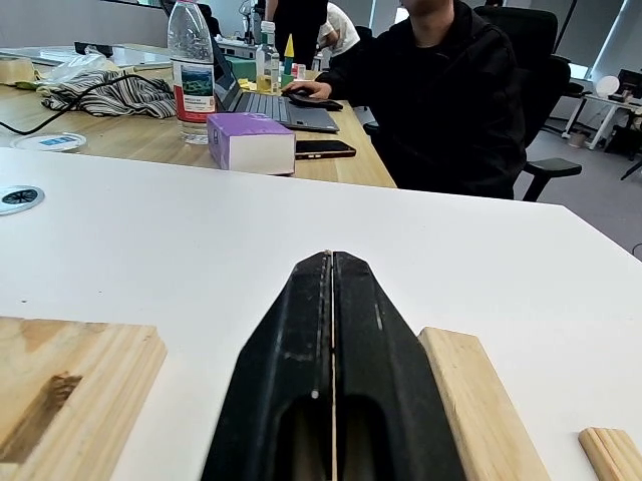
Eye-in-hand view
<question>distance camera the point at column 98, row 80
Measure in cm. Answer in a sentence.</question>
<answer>The camera sees the point at column 98, row 80 at a depth of 61.0 centimetres.</answer>
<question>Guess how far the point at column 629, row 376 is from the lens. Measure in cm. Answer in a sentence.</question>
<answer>The photo places the point at column 629, row 376 at a depth of 21.9 centimetres.</answer>
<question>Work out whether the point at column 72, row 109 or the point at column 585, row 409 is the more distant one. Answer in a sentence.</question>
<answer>Between the point at column 72, row 109 and the point at column 585, row 409, the greater distance from the camera belongs to the point at column 72, row 109.</answer>
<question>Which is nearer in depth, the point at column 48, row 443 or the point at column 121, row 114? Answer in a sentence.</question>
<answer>The point at column 48, row 443 and the point at column 121, row 114 differ in depth, and the closer of them is the point at column 48, row 443.</answer>
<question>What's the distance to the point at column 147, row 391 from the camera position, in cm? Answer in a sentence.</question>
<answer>From where the picture was taken, the point at column 147, row 391 is about 16.1 centimetres away.</answer>
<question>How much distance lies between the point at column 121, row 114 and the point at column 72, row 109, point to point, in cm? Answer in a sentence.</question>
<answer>The Euclidean distance from the point at column 121, row 114 to the point at column 72, row 109 measures 8.8 centimetres.</answer>
